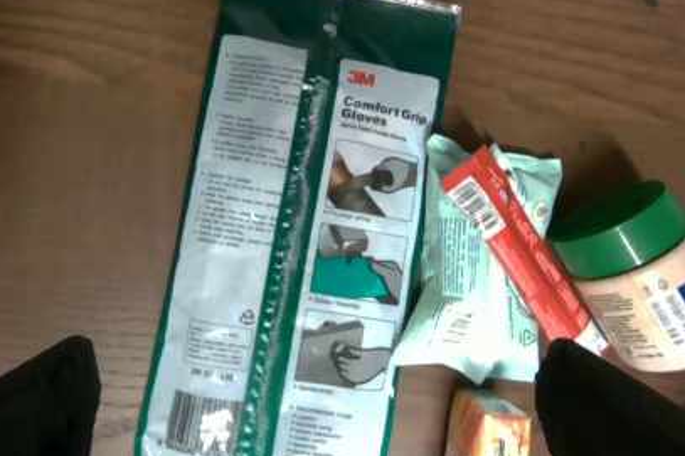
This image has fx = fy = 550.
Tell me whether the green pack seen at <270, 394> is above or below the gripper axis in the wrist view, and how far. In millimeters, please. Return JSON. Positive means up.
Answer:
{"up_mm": -161}
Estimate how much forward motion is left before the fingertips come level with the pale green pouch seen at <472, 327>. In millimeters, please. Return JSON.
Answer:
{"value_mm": 153}
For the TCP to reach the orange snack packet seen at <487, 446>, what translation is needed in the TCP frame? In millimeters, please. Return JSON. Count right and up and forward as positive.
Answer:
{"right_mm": 85, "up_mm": -163, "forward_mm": 109}
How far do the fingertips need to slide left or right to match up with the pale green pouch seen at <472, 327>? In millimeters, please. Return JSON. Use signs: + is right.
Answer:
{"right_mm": 84}
